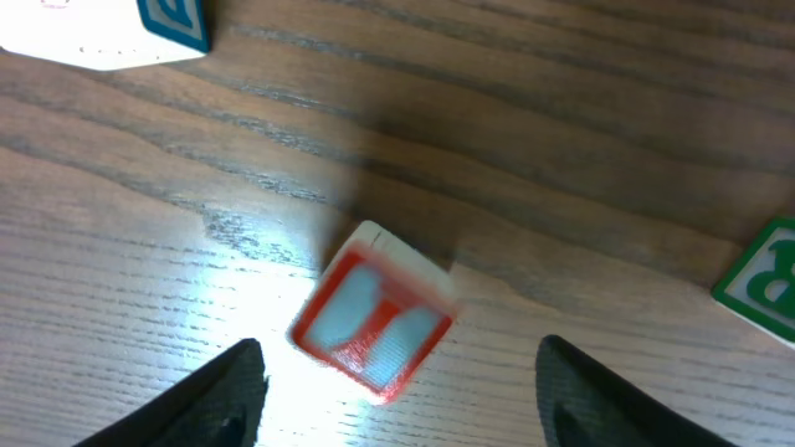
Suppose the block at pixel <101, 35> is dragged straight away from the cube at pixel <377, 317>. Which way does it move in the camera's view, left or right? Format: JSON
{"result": "left"}
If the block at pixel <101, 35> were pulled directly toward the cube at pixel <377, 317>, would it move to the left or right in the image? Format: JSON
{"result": "right"}
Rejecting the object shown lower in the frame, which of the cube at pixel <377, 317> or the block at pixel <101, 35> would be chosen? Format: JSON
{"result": "the block"}
